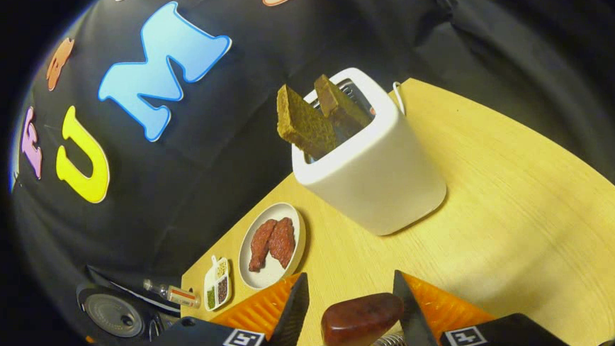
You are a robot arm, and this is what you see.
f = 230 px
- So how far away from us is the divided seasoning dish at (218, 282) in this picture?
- 511 mm.
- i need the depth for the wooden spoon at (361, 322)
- 66 mm.
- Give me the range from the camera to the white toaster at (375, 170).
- 192 mm.
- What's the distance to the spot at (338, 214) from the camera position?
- 371 mm.
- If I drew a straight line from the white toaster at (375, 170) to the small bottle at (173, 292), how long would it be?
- 704 mm.
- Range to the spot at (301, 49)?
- 509 mm.
